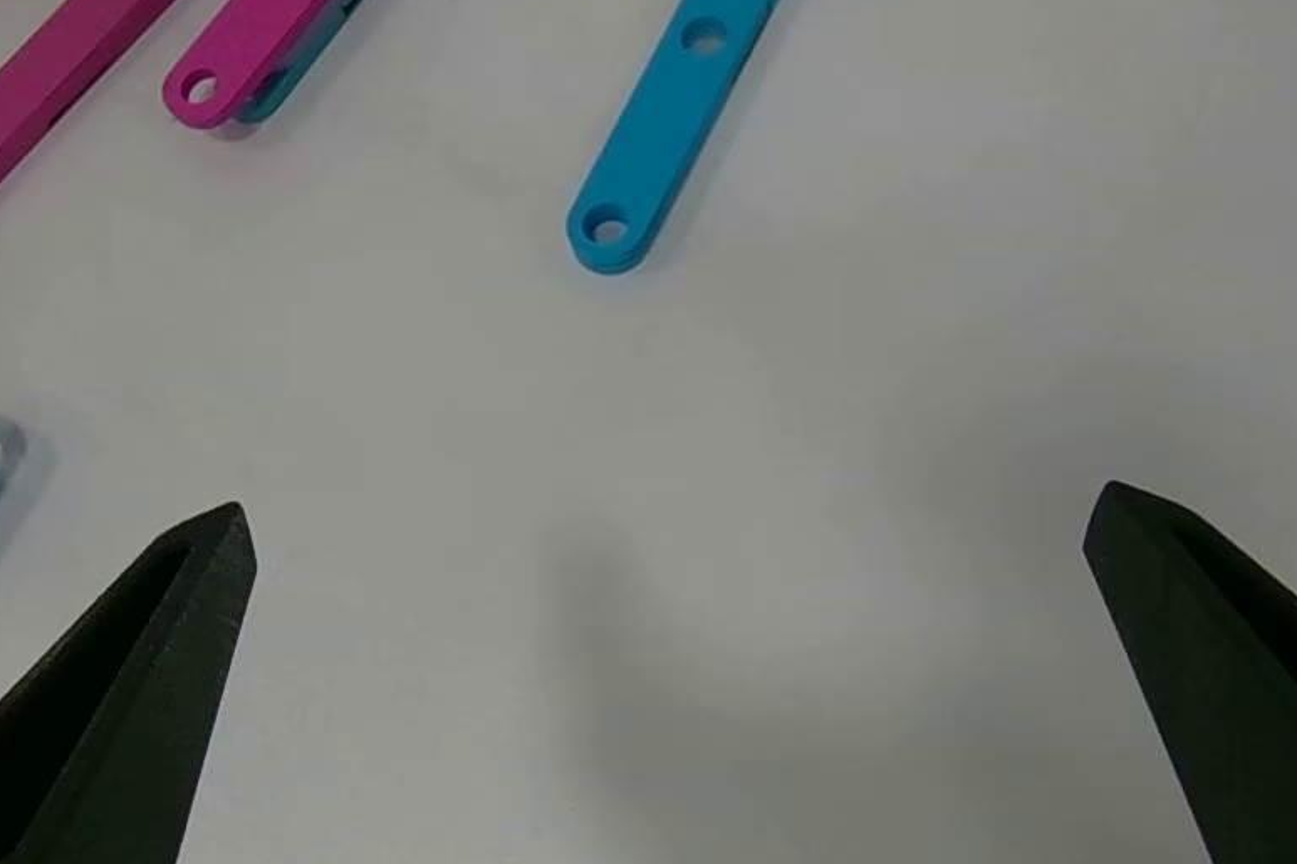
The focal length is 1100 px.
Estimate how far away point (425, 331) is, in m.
0.242
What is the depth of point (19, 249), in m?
0.267
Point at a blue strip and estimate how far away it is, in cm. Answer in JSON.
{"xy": [656, 141], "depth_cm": 23.6}
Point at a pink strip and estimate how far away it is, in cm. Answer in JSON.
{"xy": [22, 124], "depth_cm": 26.7}
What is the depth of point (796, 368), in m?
0.226
